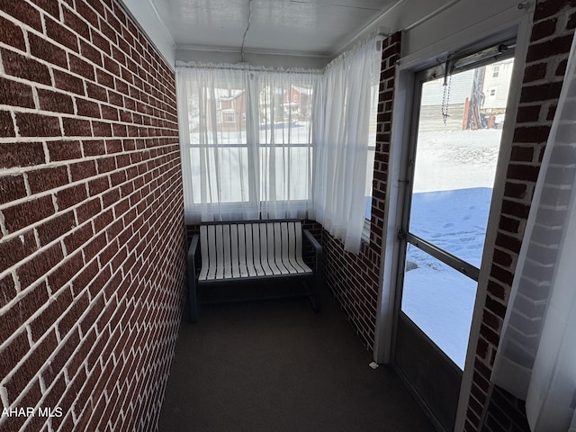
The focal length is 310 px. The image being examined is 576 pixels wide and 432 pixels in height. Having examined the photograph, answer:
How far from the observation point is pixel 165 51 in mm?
2373

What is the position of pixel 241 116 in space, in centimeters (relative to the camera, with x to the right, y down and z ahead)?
(-45, -98, 300)

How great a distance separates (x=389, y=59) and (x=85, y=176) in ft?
5.96

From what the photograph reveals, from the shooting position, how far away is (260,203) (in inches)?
129

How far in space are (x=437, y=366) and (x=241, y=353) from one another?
140 centimetres

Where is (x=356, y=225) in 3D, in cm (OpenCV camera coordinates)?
(53, 7, 236)

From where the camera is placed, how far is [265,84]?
298cm

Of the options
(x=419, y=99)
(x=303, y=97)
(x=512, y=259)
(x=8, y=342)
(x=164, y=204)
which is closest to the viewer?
(x=8, y=342)

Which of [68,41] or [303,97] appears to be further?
[303,97]

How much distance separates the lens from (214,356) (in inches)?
93.0

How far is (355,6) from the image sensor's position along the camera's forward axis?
6.34ft

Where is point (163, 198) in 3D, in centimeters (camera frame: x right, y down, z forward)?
(-89, -12, 218)

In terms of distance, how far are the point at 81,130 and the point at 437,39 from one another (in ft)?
5.41

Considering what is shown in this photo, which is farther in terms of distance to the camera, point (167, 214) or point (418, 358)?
point (167, 214)

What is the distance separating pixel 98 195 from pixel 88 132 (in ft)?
0.72

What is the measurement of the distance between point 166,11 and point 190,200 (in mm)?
1632

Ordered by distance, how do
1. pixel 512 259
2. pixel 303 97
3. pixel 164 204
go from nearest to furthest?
pixel 512 259, pixel 164 204, pixel 303 97

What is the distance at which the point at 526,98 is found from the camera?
42.7 inches

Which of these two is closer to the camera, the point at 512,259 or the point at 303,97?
the point at 512,259

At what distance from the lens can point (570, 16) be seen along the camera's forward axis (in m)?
0.94

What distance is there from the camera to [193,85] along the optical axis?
2883 millimetres

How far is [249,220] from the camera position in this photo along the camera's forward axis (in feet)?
10.6

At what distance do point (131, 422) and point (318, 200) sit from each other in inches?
95.0
